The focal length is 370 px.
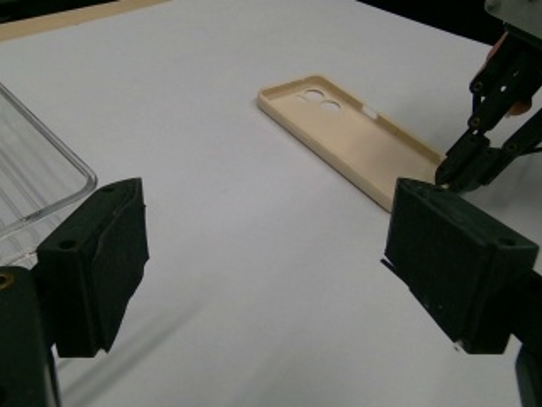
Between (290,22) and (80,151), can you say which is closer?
(80,151)

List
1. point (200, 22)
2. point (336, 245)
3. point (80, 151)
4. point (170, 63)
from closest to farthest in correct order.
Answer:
point (336, 245)
point (80, 151)
point (170, 63)
point (200, 22)

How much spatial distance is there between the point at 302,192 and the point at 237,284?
87 mm

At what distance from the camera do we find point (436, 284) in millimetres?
88

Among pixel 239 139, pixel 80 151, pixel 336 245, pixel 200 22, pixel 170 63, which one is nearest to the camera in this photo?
pixel 336 245

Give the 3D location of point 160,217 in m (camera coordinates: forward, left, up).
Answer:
(0.222, 0.068, -0.009)

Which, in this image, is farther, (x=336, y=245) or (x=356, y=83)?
(x=356, y=83)

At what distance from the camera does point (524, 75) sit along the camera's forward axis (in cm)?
22.6

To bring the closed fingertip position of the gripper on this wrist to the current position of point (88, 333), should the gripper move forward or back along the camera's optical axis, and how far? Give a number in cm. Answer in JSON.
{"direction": "back", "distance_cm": 3.7}

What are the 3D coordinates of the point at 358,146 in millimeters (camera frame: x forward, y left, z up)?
(304, -70, 46)

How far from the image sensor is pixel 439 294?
0.09 m

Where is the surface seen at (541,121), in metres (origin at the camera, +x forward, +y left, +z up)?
(0.223, -0.156, 0.048)

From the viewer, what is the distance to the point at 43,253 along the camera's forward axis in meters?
0.07

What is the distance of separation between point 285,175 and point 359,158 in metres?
0.07

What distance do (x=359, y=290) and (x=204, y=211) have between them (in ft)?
0.34

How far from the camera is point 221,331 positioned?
178 millimetres

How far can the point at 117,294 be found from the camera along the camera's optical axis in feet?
0.26

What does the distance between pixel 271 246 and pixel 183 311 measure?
65mm

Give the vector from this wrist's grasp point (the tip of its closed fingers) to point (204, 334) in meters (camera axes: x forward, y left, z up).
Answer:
(0.068, 0.030, -0.068)

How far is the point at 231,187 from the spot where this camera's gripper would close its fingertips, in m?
0.14

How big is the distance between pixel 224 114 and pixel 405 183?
0.23m

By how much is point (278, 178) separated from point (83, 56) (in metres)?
0.24

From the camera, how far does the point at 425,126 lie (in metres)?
0.35

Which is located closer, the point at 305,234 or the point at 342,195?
the point at 305,234

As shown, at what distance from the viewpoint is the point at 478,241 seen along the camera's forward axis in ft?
0.24

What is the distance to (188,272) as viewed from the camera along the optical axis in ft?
0.65

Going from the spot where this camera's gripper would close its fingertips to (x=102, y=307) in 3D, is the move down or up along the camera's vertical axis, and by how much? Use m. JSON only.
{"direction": "down", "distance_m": 0.026}
